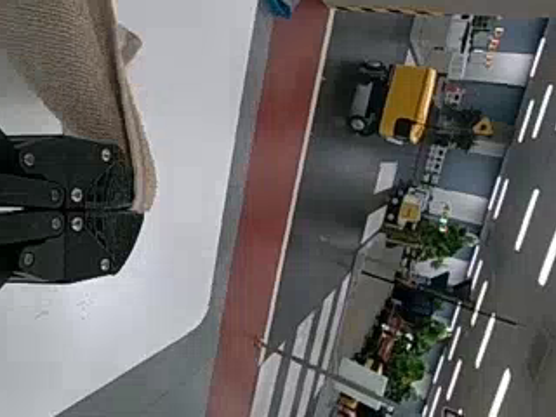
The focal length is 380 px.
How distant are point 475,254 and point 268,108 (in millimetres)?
12247

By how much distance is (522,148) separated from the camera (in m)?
10.68

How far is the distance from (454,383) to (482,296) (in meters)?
2.44

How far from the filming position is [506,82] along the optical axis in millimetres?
12149

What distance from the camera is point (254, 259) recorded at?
2877 mm

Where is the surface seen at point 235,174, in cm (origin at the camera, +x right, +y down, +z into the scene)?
(-25.9, -20.5, 227.3)

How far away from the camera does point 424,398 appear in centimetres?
1199.2

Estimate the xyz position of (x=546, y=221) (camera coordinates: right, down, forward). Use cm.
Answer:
(452.2, 21.9, 641.3)

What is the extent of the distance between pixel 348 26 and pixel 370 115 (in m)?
1.02

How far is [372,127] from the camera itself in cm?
414.7

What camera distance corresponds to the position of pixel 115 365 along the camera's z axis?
0.50 m

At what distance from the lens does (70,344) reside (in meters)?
0.42

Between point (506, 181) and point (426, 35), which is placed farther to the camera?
point (506, 181)

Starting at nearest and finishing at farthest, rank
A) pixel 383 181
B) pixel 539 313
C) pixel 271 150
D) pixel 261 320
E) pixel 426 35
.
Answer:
pixel 271 150
pixel 261 320
pixel 539 313
pixel 426 35
pixel 383 181

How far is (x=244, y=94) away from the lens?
211.1 cm

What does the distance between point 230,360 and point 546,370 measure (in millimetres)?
3931

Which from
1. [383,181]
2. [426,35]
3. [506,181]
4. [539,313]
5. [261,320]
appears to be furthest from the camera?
[506,181]

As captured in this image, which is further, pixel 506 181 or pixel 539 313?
pixel 506 181

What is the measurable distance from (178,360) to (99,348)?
6.630 ft

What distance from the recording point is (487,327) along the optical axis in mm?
8327

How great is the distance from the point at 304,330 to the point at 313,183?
2.15 m

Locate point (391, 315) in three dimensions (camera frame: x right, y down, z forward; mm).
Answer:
(3825, 3605, 12798)

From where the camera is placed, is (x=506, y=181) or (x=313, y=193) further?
(x=506, y=181)
